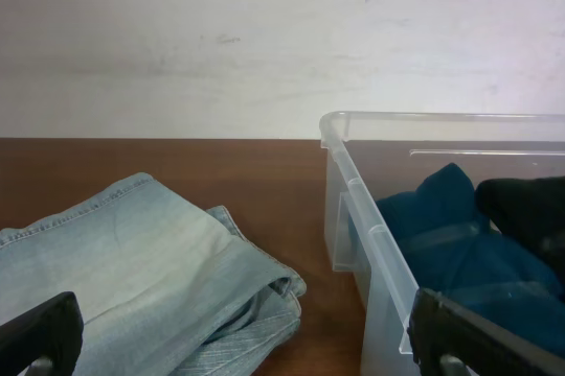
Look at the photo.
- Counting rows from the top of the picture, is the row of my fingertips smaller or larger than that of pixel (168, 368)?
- The row number is smaller for the fingertips.
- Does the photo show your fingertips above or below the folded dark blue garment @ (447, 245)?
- In the photo, the fingertips are below the folded dark blue garment @ (447, 245).
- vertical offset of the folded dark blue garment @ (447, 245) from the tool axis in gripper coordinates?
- The gripper should go 3.2 inches down.
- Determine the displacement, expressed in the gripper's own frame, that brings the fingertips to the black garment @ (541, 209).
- It's 9.4 inches right, 2.5 inches down and 6.6 inches forward in the gripper's frame.
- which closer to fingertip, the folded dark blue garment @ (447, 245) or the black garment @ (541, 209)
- Go with the folded dark blue garment.
